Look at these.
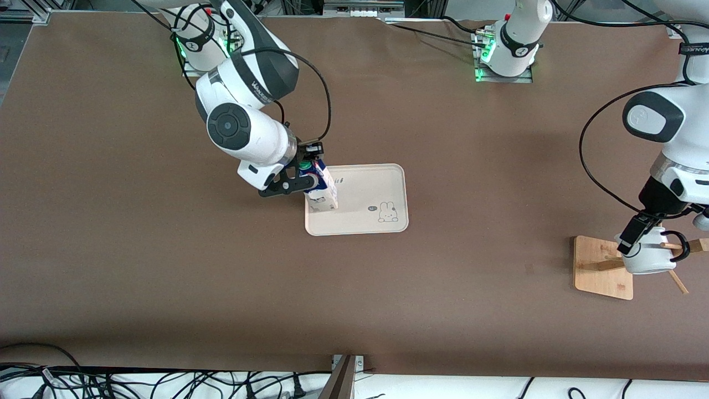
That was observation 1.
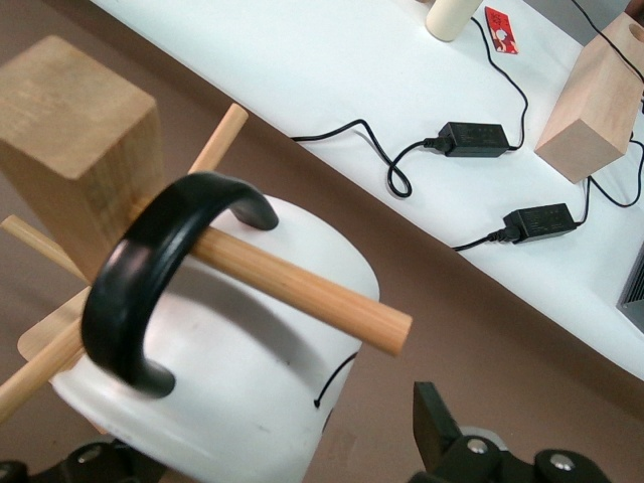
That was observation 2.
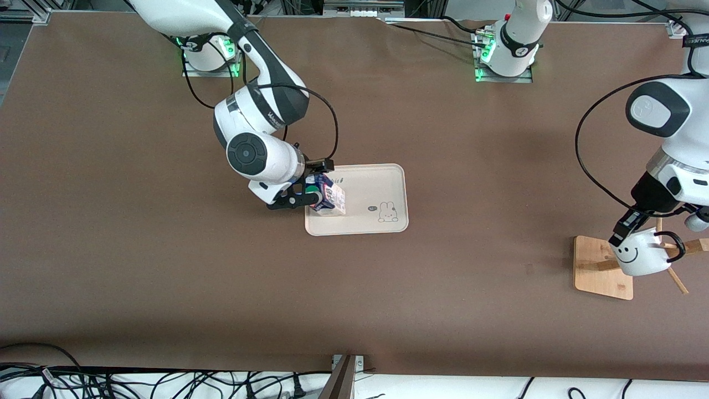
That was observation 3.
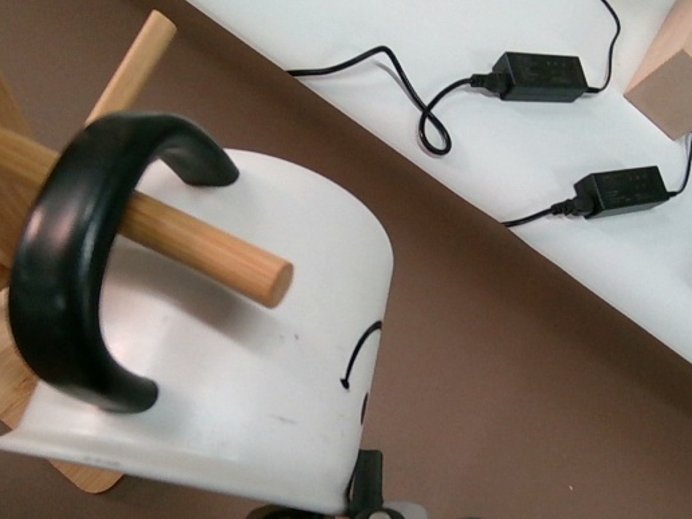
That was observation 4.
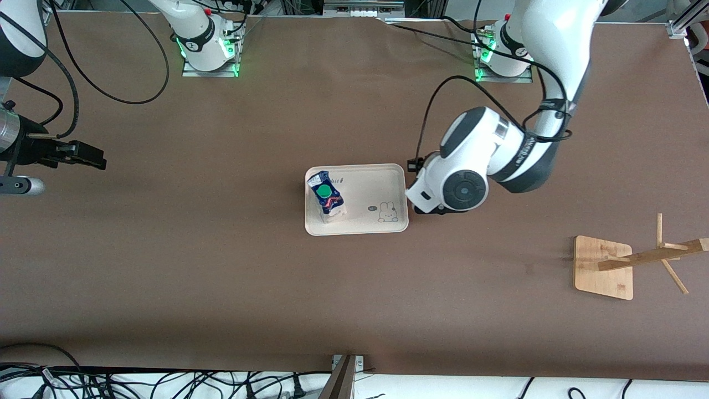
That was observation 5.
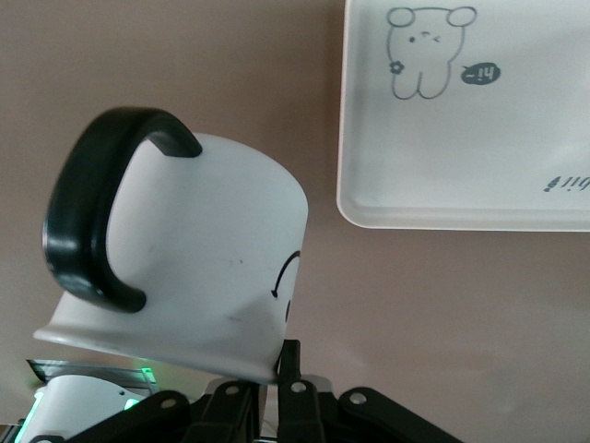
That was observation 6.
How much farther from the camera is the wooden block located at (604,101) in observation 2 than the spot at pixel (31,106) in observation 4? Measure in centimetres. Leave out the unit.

19.6

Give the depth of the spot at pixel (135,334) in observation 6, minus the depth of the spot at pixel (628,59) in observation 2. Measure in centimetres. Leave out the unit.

-58.8

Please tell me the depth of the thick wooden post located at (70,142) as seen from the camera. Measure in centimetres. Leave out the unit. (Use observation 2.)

7.4

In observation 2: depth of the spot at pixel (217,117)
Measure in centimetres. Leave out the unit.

48.3

